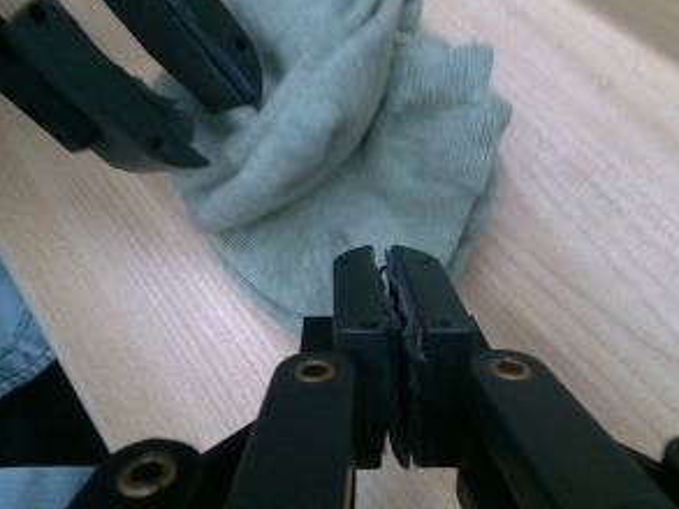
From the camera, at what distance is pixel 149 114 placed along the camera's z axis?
0.301 feet

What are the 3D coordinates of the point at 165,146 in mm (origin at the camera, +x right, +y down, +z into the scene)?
(-33, -20, 95)

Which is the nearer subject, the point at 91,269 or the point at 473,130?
the point at 473,130

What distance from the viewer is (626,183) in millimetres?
121

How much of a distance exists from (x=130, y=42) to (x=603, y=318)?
0.165 m

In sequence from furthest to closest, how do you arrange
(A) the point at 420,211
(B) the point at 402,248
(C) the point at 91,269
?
(C) the point at 91,269, (A) the point at 420,211, (B) the point at 402,248

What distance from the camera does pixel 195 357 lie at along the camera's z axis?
13.3cm

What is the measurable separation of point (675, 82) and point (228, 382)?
0.136m

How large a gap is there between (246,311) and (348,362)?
0.074 meters

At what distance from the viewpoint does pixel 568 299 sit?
0.383 feet

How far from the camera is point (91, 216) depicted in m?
0.153

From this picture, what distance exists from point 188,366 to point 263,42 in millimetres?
84

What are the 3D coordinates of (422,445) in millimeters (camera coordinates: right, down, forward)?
(12, 26, 70)

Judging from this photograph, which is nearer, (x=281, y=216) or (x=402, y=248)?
(x=402, y=248)

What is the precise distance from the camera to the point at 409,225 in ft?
0.360

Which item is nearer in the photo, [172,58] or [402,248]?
[402,248]

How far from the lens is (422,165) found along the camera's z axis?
0.108 metres

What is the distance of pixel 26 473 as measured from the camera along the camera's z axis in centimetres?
18.2

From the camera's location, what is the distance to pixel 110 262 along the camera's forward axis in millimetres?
147

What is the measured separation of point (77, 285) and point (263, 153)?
7.9cm

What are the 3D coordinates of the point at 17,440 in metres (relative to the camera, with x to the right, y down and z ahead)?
(-0.131, 0.076, 0.203)

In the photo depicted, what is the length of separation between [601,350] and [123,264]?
127mm

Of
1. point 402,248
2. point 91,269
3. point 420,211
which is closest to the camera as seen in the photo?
point 402,248
